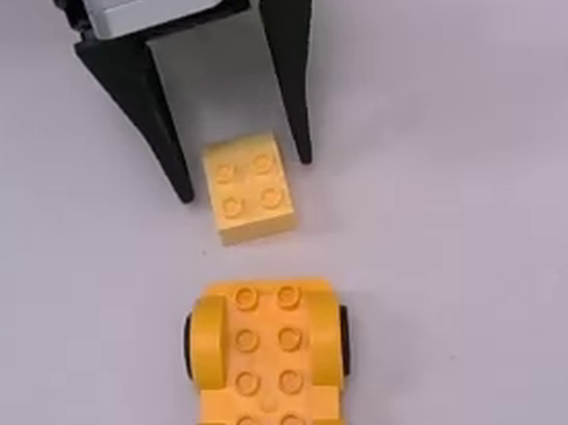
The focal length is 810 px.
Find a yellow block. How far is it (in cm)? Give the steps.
Pixel: (246, 174)
Opposite edges: (235, 141), (260, 235)
Apparent size = √((260 − 235)² + (235 − 141)²) = 97 px
Actual size ≈ 4.1 cm
Distance = focal length × actual size / apparent size = 810 × 4.1 / 97 = 34.2 cm
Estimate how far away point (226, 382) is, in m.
0.295
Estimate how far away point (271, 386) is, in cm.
29.3
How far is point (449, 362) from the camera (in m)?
0.312
